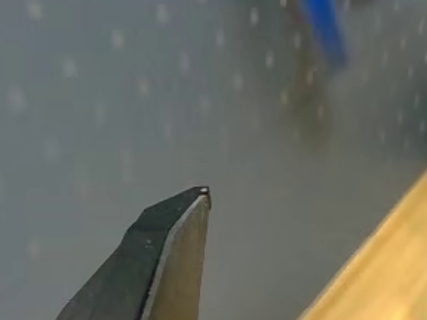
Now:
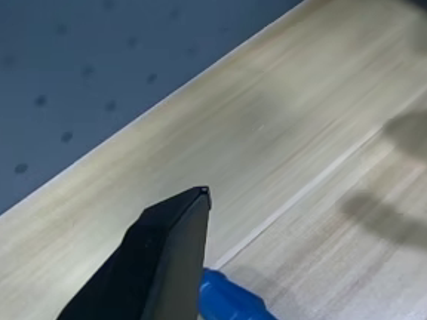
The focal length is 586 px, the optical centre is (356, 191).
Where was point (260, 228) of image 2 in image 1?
out of view
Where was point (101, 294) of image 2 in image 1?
on the gripper
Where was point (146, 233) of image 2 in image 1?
on the gripper
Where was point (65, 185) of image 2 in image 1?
out of view
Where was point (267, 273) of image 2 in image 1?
out of view
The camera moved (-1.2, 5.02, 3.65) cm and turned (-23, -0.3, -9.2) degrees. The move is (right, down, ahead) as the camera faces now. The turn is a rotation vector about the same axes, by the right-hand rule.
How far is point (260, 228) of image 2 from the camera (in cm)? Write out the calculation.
Match in image 1: out of view, so can't triangulate
Depth: about 26.1 cm
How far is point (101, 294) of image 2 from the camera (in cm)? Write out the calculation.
Match in image 1: it moves with the camera, so can't triangulate
Depth: about 8.7 cm
